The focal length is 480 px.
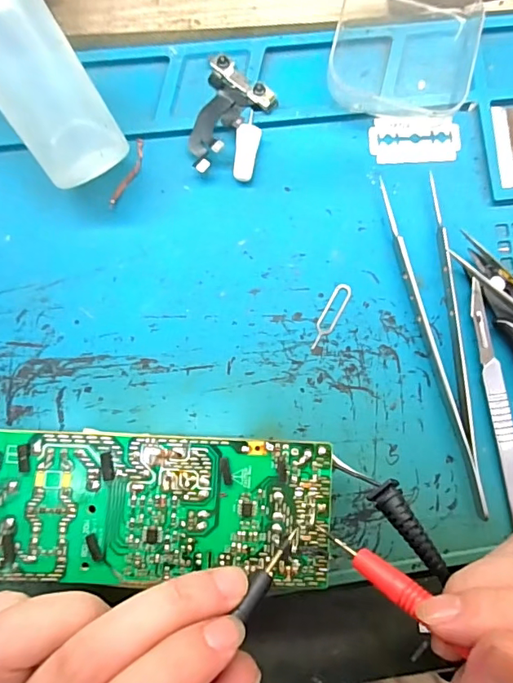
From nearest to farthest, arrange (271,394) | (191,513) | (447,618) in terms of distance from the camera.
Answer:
(447,618) < (191,513) < (271,394)

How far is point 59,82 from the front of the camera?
192 millimetres

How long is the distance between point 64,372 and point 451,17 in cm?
24.1

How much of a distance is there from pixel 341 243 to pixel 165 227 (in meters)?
0.080

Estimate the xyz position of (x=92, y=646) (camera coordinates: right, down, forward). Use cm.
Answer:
(-4.6, 8.8, 13.9)

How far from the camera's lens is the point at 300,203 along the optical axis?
223 mm

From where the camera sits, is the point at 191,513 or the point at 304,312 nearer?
the point at 191,513

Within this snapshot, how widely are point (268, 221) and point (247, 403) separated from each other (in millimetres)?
83

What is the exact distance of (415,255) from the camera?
219 mm

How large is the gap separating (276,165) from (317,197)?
0.024 m

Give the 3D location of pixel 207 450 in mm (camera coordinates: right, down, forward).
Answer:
(-19, 43, 189)

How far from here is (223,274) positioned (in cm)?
22.0

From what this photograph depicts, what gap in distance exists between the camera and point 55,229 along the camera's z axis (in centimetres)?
22.3

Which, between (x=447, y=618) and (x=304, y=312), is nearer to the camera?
(x=447, y=618)

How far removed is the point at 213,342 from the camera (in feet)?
0.713

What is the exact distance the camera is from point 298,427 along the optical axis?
212 mm

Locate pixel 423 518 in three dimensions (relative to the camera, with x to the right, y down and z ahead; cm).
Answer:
(7.5, 7.9, 20.5)

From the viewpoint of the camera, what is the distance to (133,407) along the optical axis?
0.704ft

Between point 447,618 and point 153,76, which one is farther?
point 153,76

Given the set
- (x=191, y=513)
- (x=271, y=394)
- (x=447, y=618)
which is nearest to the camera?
(x=447, y=618)

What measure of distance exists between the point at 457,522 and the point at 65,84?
0.240 meters

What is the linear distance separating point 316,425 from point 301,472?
3.0cm

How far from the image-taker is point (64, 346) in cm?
21.8
